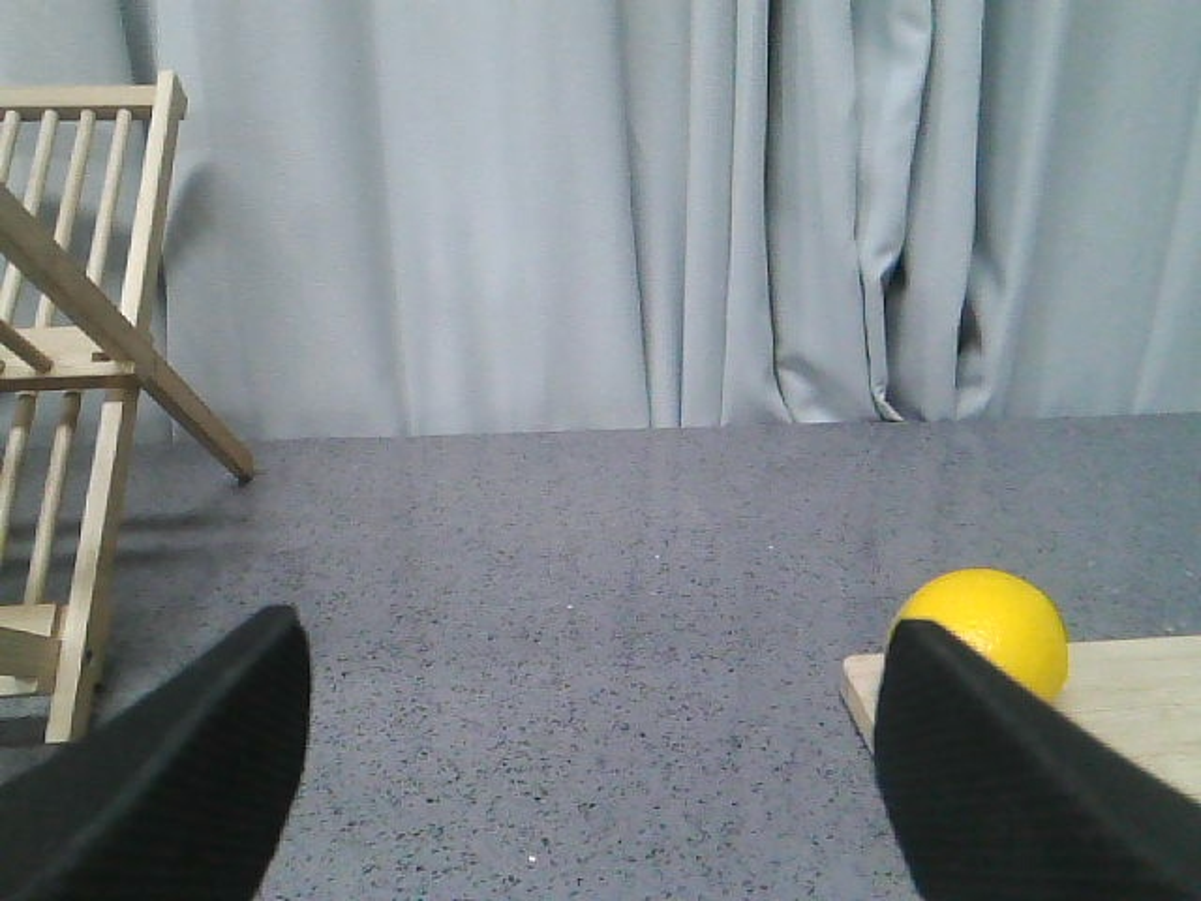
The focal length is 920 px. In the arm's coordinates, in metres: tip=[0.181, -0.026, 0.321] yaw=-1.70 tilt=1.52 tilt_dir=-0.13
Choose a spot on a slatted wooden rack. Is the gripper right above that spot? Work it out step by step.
Slatted wooden rack: pixel (76, 376)
Going straight down, the gripper lands: below the image
Offset right in the image: about -0.256 m
Offset up in the image: about 0.343 m
Image right, in the arm's axes = (cos(yaw), sin(yaw)) = (cos(-1.70), sin(-1.70)) = (-0.129, -0.992)
Image up, in the arm's axes = (-sin(yaw), cos(yaw)) = (0.992, -0.129)
Move = offset right * image right + offset up * image up = -0.256 * (-0.129, -0.992) + 0.343 * (0.992, -0.129) = (0.373, 0.210) m
Goal = tip + move = (0.181, -0.026) + (0.373, 0.210) = (0.554, 0.184) m
Length of the move = sqrt(0.373^2 + 0.210^2) = 0.428 m
Lined up (within 0.02 m)? 0.428 >= 0.02, so no
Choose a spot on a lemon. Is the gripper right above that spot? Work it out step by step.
Lemon: pixel (986, 629)
Going straight down, the gripper lands: below the image
Offset right in the image: about 0.154 m
Offset up in the image: about 0.210 m
Image right, in the arm's axes = (cos(yaw), sin(yaw)) = (cos(-1.70), sin(-1.70)) = (-0.129, -0.992)
Image up, in the arm's axes = (-sin(yaw), cos(yaw)) = (0.992, -0.129)
Move = offset right * image right + offset up * image up = 0.154 * (-0.129, -0.992) + 0.210 * (0.992, -0.129) = (0.188, -0.180) m
Goal = tip + move = (0.181, -0.026) + (0.188, -0.180) = (0.369, -0.206) m
Length of the move = sqrt(0.188^2 + (-0.180)^2) = 0.260 m
Lined up (within 0.02 m)? 0.260 >= 0.02, so no
